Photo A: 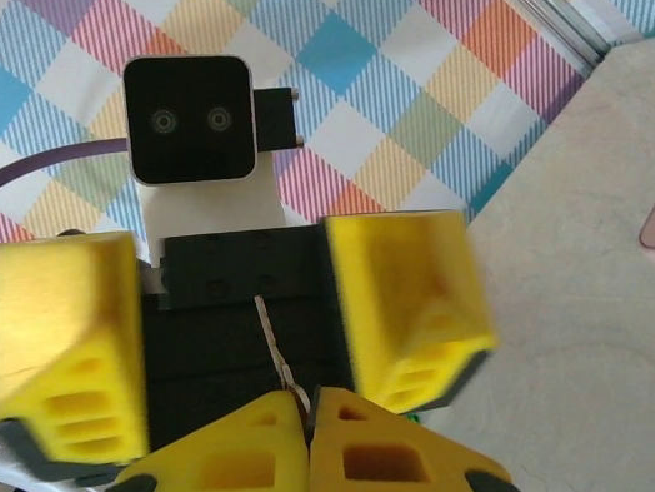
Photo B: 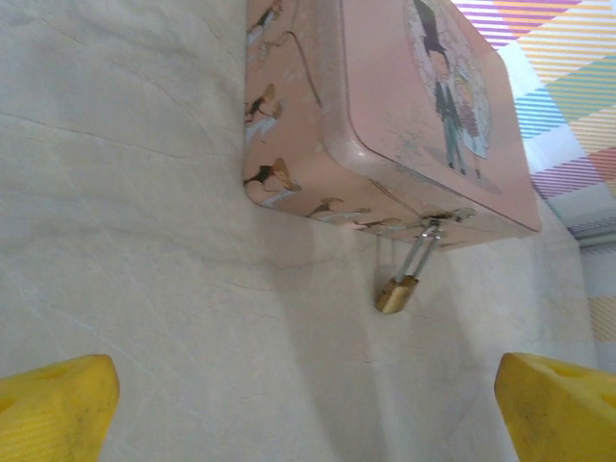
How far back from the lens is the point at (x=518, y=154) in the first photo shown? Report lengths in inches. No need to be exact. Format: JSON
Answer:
{"answer_in": 31}
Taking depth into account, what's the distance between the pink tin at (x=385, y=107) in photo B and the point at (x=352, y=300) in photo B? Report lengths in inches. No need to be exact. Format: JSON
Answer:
{"answer_in": 5}
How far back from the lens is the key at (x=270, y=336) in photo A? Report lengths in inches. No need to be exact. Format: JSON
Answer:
{"answer_in": 6}
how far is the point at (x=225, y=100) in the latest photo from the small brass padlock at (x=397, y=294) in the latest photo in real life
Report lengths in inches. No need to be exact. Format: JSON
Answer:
{"answer_in": 7}
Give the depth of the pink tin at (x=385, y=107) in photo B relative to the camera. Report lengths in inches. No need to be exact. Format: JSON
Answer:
{"answer_in": 7}
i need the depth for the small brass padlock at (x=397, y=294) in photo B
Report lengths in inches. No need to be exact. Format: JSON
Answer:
{"answer_in": 11}
